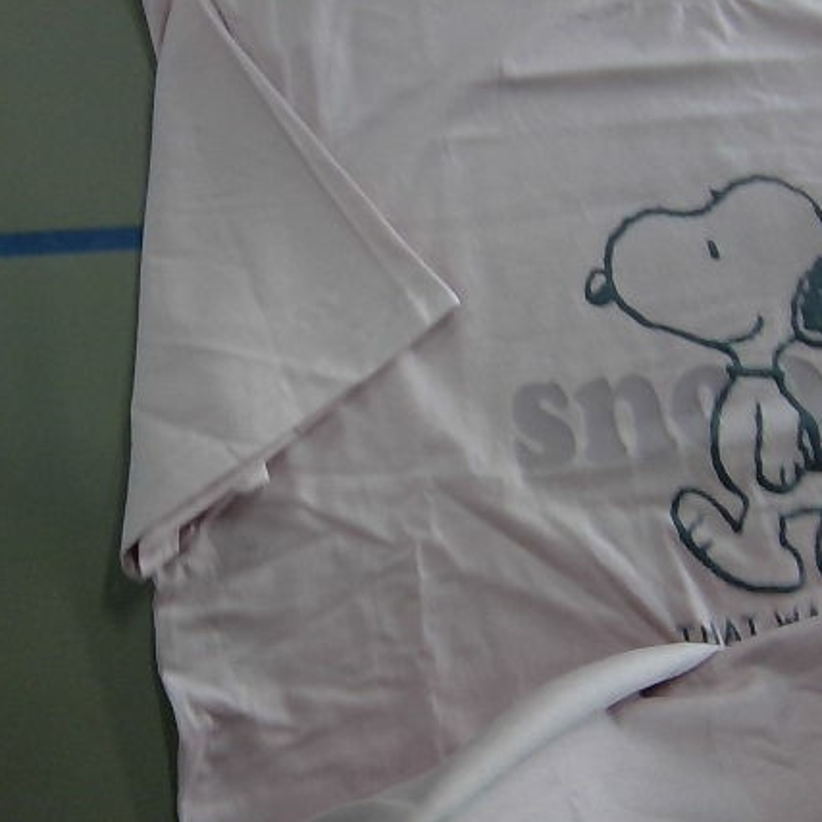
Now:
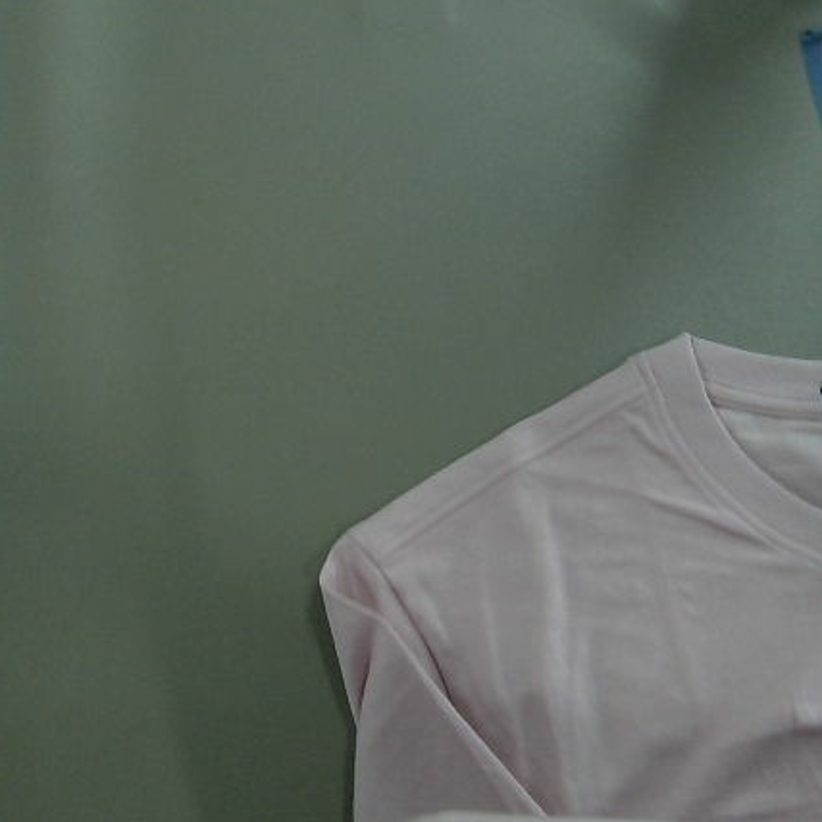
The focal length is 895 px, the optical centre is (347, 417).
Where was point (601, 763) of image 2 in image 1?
[351, 100]
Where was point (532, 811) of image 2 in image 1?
[296, 123]
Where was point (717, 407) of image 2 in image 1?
out of view
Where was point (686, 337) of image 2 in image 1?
out of view
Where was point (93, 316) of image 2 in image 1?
out of view
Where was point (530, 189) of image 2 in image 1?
out of view
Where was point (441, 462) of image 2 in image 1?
out of view
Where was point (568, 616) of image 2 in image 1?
out of view
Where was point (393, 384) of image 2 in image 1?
out of view
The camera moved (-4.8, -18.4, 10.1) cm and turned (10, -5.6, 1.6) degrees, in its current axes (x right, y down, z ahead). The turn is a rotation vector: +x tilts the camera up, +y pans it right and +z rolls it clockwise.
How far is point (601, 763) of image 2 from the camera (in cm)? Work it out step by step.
In image 1: (351, 100)
Lens distortion: small
With the camera's turn undone = (351, 100) rotated by (-10, 5.6, -1.6) degrees = (430, 265)
Disparity in y = 265 - 763 = -498 px
Pixels from centre = 265 - 417 = -152 px
Depth = (focal length * move down - pixels from centre * move ahead) / disparity = (895 * (-18.4) - (-152) * 10.1) / (-498) = (-16468 - (-1535.2)) / (-498) = -14932.8 / (-498) = 30.0 cm
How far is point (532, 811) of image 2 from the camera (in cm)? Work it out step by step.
In image 1: (296, 123)
Lens distortion: small
With the camera's turn undone = (296, 123) rotated by (-10, 5.6, -1.6) degrees = (378, 289)
Disparity in y = 289 - 811 = -522 px
Pixels from centre = 289 - 417 = -128 px
Depth = (focal length * move down - pixels from centre * move ahead) / disparity = (895 * (-18.4) - (-128) * 10.1) / (-522) = (-16468 - (-1292.8)) / (-522) = -15175.2 / (-522) = 29.1 cm
